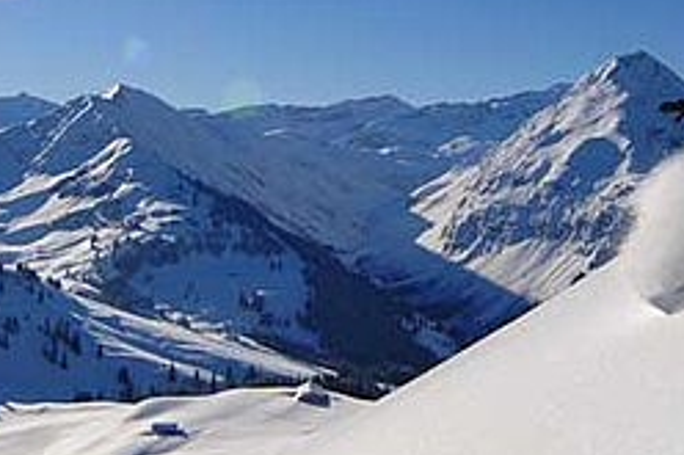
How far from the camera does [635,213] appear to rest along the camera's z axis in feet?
34.6

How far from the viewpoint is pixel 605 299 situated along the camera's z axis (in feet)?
32.5

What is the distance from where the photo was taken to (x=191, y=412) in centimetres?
8030

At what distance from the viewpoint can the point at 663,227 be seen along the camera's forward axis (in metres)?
9.53

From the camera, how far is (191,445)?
70426 mm

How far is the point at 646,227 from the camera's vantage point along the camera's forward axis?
32.1ft

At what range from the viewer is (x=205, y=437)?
7291 centimetres

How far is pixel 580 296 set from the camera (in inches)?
448

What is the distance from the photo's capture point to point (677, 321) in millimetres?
7271
